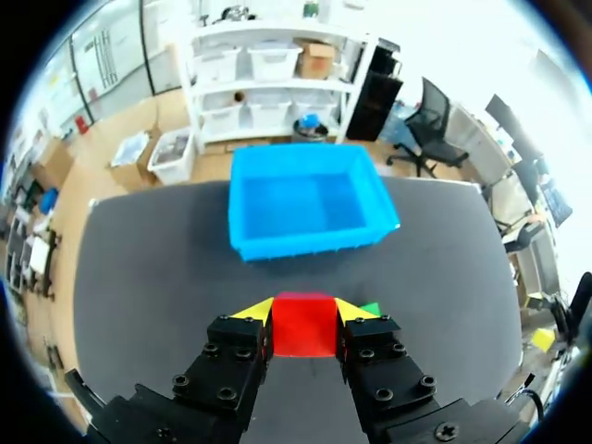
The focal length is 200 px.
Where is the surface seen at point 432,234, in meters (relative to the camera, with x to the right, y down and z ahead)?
(0.274, 0.018, 0.354)

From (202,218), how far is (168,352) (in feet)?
0.736

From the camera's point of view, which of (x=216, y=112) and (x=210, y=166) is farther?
(x=210, y=166)

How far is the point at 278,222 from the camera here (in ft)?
1.024

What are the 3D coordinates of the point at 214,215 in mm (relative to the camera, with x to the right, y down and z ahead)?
(-151, -17, 301)

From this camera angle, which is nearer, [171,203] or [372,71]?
[171,203]

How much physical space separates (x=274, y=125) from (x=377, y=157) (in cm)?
93.0

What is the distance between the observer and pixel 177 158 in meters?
1.097

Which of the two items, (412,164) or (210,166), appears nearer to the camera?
(210,166)

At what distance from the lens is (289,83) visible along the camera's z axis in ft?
3.156

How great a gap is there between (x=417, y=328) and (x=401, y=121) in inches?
70.43

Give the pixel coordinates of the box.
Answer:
[305,243]

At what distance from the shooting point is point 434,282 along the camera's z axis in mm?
302

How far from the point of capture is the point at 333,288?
0.905ft

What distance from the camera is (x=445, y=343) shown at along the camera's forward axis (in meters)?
0.245

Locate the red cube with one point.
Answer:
[303, 323]

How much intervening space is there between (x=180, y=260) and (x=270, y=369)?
206 mm

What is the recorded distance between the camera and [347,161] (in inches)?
13.62

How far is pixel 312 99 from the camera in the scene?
1.254 m
